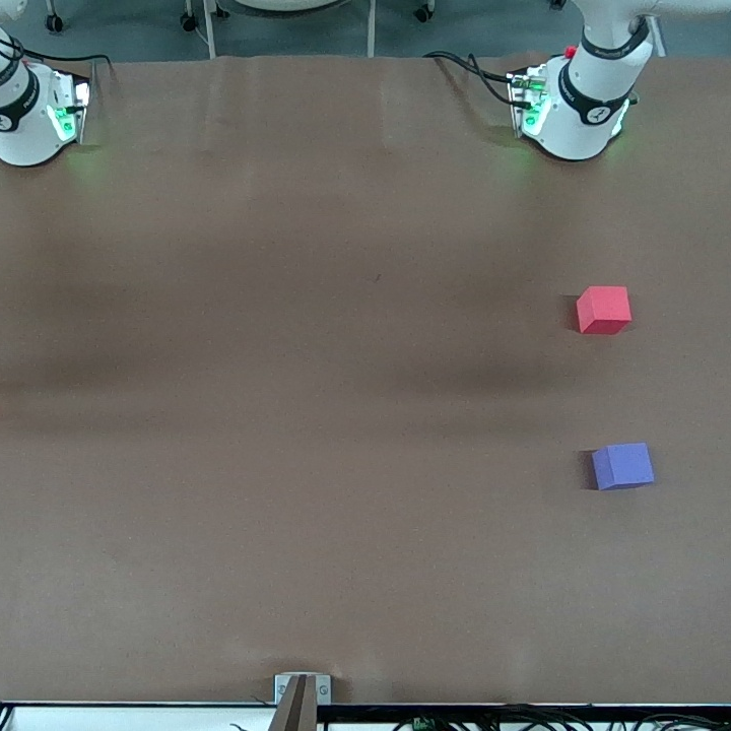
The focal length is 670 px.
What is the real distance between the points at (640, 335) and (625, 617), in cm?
46.4
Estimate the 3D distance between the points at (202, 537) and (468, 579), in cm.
41.1
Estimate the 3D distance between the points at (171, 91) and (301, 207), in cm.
38.4
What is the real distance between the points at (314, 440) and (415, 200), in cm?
49.9
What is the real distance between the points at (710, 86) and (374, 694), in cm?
130.8
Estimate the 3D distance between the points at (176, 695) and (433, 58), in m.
1.261
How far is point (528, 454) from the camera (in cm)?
107.7
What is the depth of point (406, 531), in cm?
103.7
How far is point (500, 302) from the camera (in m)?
1.170
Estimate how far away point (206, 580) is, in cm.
101.9
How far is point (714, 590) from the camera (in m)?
1.003
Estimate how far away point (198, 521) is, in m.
1.050
